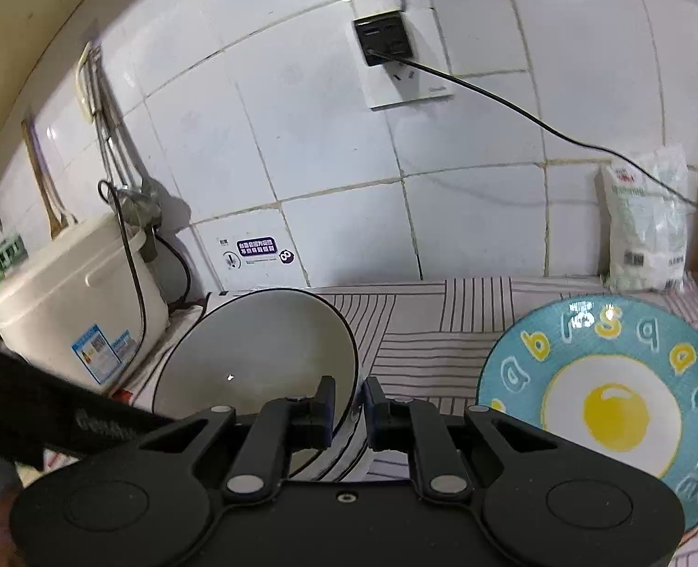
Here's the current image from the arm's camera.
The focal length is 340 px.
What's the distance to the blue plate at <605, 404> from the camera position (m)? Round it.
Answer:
Maybe 0.17 m.
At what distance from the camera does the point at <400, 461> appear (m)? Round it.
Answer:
That's 0.21 m.
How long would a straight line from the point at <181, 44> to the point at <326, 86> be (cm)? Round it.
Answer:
Approximately 20 cm.
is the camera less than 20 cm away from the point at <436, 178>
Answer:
no
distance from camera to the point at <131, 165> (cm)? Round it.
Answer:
Close to 42 cm.
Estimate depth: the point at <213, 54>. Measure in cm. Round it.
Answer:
I'd say 31 cm.
